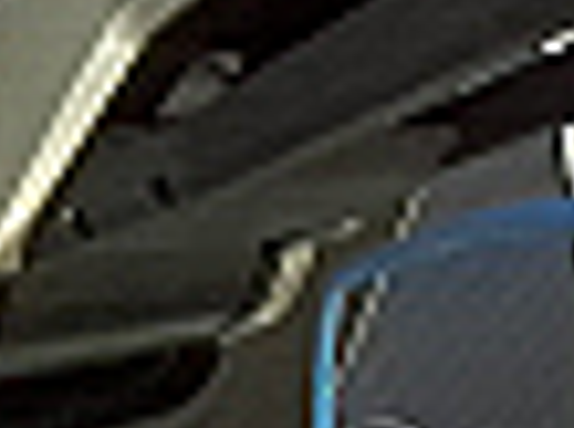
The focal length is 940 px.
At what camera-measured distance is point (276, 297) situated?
0.388 metres

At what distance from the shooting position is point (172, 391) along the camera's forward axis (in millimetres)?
444

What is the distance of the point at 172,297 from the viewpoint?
35.1 cm

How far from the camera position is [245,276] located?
0.371 m

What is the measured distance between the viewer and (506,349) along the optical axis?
1.355 m

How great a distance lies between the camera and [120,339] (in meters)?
0.345

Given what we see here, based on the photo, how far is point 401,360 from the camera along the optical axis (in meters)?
1.185

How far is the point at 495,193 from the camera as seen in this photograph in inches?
48.56

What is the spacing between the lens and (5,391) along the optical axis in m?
0.421
